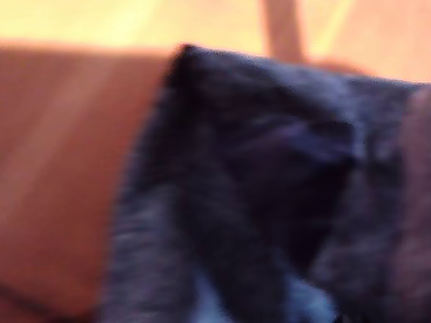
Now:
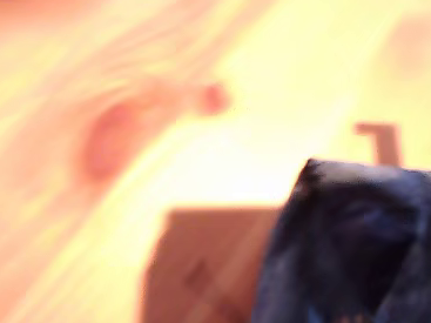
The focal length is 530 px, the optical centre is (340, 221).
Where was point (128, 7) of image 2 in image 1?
out of view
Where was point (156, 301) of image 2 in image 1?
out of view
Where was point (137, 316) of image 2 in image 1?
out of view
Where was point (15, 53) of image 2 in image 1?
out of view
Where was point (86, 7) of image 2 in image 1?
out of view
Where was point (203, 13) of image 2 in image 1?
out of view
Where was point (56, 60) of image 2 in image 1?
out of view
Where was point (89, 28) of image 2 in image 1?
out of view
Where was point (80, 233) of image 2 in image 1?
out of view
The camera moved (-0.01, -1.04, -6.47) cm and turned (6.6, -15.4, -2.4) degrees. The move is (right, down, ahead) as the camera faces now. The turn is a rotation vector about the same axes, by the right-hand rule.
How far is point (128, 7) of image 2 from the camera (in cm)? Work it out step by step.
Match in image 1: out of view, so can't triangulate
Depth by eye ≈ 21.3 cm
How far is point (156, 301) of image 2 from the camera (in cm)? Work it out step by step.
Match in image 1: out of view, so can't triangulate
Depth by eye ≈ 18.4 cm
